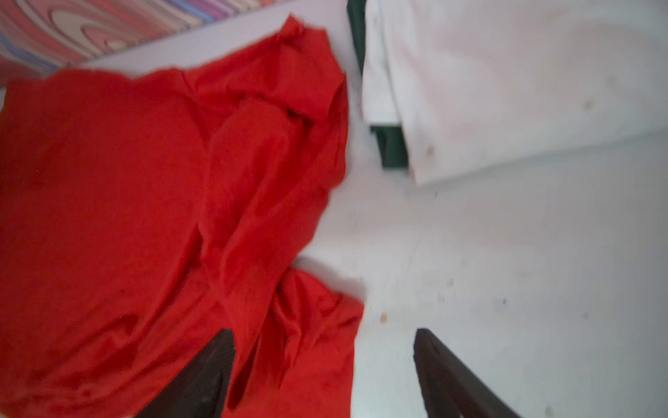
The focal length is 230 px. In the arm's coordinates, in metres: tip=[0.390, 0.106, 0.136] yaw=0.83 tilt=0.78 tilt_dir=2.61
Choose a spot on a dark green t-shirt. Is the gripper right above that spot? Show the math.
Dark green t-shirt: at (392, 148)
Where the gripper would land: (344, 311)
Gap right in the picture ≈ 0.050 m
Gap up in the picture ≈ 0.137 m
Picture right, in the arm's axes = (cos(yaw), sin(yaw)) = (cos(0.83), sin(0.83)) = (0.675, 0.738)
Picture up, in the arm's axes = (-sin(yaw), cos(yaw)) = (-0.738, 0.675)
Move = gap right × picture right + gap up × picture up = 0.050 × (0.675, 0.738) + 0.137 × (-0.738, 0.675) = (-0.067, 0.129) m
Goal = tip + move = (0.390, 0.106) + (-0.067, 0.129) = (0.323, 0.235) m
Distance to move = √((-0.067)² + 0.129²) = 0.145 m
Lined up (within 0.02 m)? 0.145 ≥ 0.02, so no
